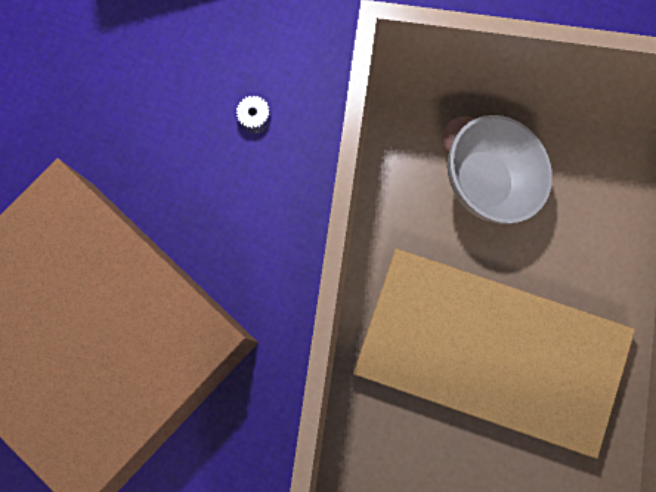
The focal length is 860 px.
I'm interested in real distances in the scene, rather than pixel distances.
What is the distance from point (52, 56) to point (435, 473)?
51.6 cm

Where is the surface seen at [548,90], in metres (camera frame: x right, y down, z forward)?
(0.186, -0.131, 0.725)

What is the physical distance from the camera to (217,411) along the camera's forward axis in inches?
29.86

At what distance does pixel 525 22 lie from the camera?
2.051 ft

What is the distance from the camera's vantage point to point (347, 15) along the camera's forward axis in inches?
31.84

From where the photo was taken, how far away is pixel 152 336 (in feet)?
2.21

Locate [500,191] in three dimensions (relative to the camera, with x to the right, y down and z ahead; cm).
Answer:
(14.9, -4.7, 74.6)

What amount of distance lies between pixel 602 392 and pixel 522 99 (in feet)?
0.86

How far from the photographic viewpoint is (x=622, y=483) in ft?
2.42

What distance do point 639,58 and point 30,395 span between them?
0.53m

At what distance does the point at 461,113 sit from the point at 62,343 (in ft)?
1.31

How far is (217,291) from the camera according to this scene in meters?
0.77

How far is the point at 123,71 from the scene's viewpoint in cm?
80.7

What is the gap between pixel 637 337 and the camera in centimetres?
75.4

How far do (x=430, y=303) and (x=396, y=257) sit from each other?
1.93 inches

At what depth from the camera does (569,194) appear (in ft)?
2.54

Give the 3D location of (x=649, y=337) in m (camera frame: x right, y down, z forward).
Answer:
(0.282, 0.080, 0.754)
